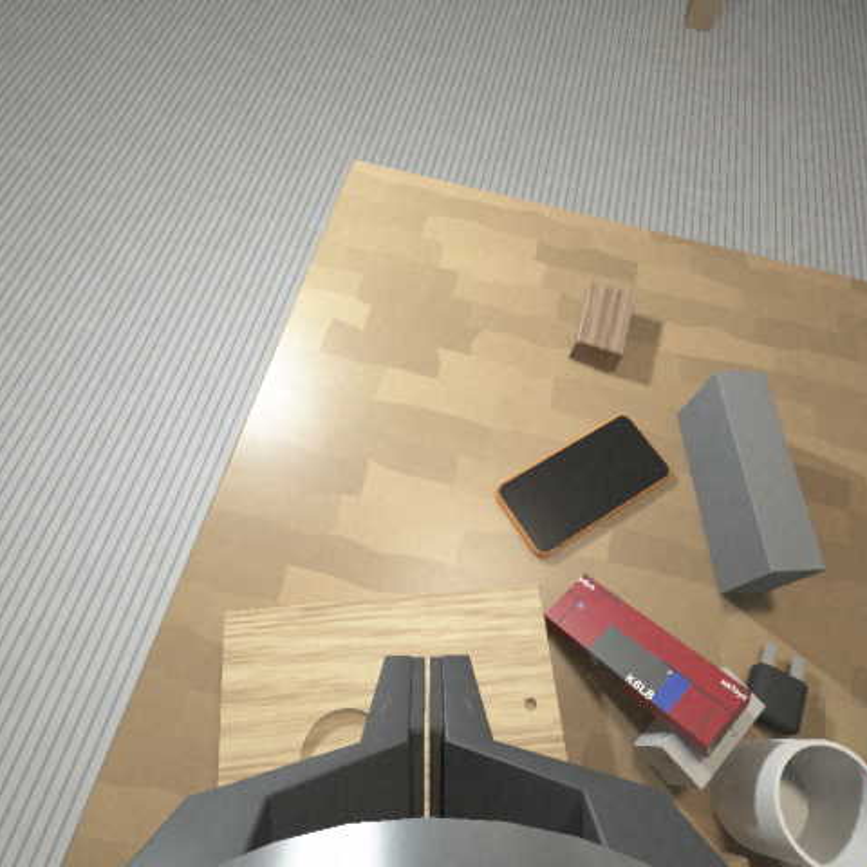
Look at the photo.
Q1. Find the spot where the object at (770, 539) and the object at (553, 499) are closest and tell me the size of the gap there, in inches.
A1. 0.8

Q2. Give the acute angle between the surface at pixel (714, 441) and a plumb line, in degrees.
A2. 0

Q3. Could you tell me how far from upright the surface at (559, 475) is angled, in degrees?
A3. 90

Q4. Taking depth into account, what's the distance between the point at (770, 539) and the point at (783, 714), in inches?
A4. 4.9

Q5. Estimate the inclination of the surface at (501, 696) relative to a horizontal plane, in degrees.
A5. 0

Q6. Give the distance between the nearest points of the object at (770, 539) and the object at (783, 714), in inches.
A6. 1.5

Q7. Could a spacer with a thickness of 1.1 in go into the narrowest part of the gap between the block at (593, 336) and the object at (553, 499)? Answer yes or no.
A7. yes

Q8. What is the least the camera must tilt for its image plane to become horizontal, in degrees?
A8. 26

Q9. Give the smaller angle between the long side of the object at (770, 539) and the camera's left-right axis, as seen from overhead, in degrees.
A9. 87

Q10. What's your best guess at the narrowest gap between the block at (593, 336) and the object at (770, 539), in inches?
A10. 2.7

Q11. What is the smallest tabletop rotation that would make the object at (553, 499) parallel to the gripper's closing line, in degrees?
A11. 32

